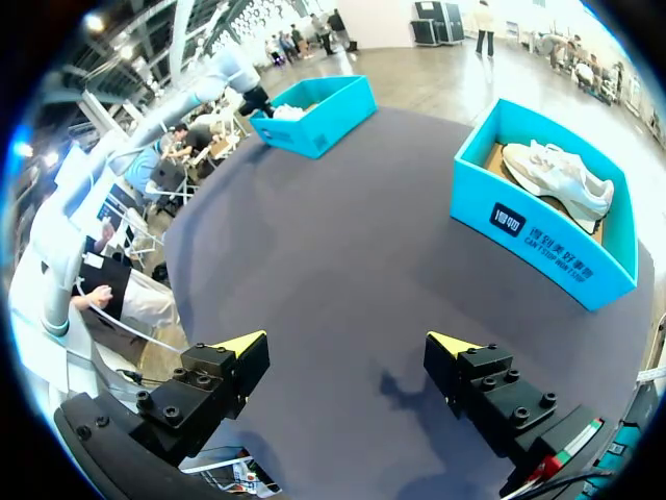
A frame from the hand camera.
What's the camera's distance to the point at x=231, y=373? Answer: 7.1 centimeters.
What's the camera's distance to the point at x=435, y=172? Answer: 44.1 centimeters.
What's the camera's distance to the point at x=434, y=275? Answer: 34.9 centimeters.
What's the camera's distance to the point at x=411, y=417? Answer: 25.9 centimeters.
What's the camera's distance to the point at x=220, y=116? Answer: 203.7 centimeters.
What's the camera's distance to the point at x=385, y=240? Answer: 40.8 centimeters.
